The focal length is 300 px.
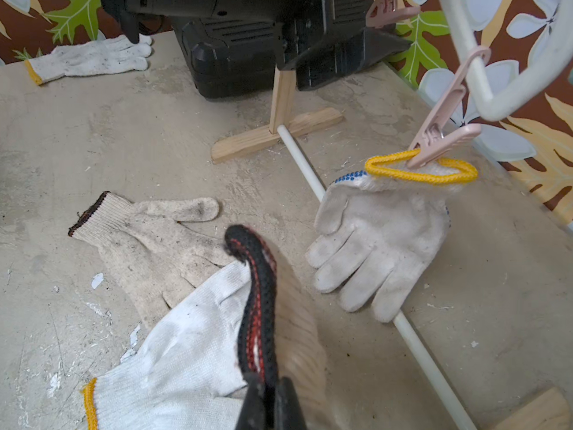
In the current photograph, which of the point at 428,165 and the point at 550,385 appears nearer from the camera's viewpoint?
the point at 428,165

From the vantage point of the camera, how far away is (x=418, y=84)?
1.990ft

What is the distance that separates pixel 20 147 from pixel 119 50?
0.804 ft

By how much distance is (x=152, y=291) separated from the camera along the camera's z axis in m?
0.322

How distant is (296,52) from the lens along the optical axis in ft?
0.710

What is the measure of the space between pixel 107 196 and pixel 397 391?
39.6 centimetres

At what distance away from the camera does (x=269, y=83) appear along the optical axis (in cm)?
51.0

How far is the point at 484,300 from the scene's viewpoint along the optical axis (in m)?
0.364

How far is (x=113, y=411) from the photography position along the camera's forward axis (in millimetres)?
235

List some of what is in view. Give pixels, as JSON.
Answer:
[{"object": "dark-trimmed glove", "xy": [299, 337]}]

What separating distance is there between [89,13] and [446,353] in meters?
0.770

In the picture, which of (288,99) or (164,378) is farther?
(288,99)

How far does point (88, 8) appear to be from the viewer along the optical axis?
545 millimetres

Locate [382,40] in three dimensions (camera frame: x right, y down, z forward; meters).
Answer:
(0.065, -0.112, 0.214)

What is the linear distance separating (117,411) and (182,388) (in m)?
0.054

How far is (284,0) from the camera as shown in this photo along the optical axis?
19.1cm

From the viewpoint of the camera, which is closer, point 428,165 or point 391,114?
point 428,165

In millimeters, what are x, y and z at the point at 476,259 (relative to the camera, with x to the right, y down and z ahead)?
(240, 54, 393)
